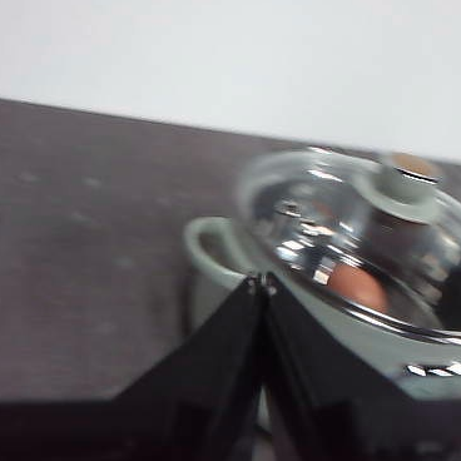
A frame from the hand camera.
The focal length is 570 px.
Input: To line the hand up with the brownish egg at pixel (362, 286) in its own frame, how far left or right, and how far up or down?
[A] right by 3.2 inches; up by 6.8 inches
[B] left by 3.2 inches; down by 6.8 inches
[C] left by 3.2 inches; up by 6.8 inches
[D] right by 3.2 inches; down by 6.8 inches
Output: D
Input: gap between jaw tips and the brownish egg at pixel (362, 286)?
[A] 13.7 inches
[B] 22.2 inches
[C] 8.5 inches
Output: A
